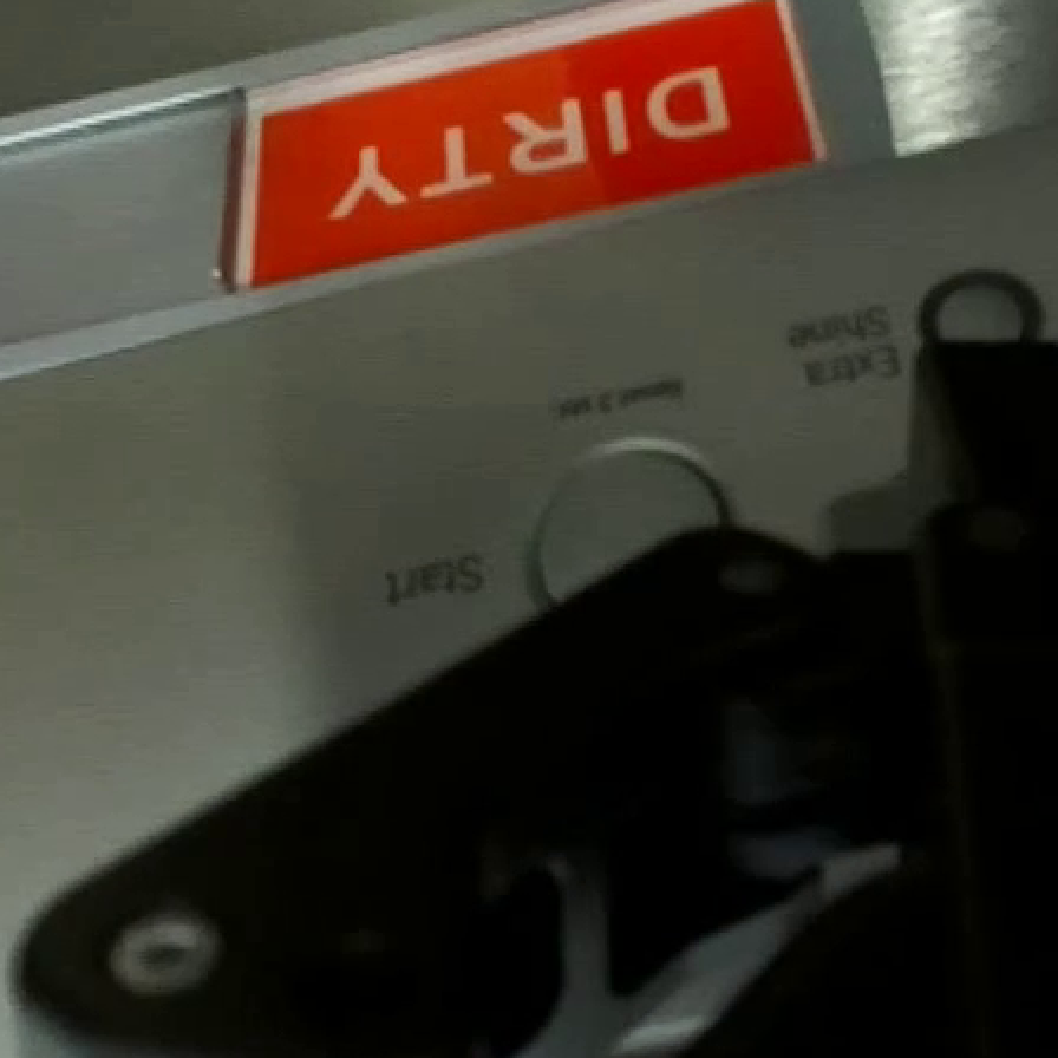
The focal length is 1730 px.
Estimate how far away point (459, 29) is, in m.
0.249
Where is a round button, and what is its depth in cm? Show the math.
Location: (634, 492)
Edges: (531, 547), (702, 467)
Span in the image = √((702 - 531)² + (547 - 467)²) = 189 px
Physical span ≈ 2.0 cm
Depth = focal length × physical span / span in the image = 1730 × 2.0 / 189 = 18.3 cm
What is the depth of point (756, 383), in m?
0.190
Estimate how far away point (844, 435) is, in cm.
18.4
